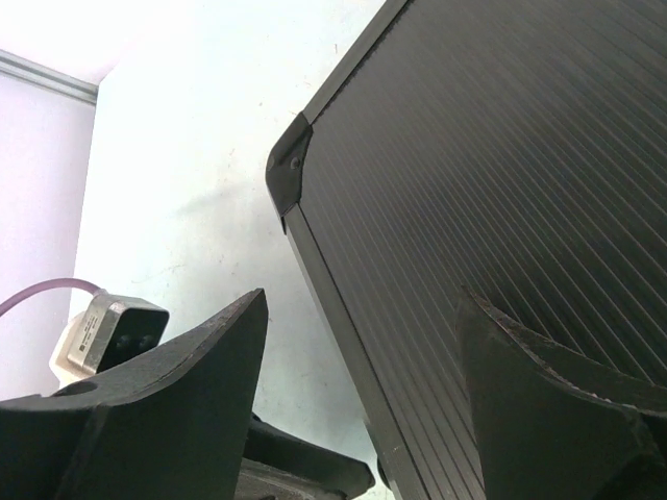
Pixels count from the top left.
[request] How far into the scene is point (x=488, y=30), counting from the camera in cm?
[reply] 16.4 cm
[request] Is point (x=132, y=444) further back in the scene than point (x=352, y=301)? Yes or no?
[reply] No
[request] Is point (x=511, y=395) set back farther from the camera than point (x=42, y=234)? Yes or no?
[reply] No
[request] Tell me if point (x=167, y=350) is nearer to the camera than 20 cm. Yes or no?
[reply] Yes
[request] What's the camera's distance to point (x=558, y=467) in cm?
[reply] 7.1 cm
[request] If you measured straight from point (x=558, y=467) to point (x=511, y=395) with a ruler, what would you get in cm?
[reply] 2.3 cm
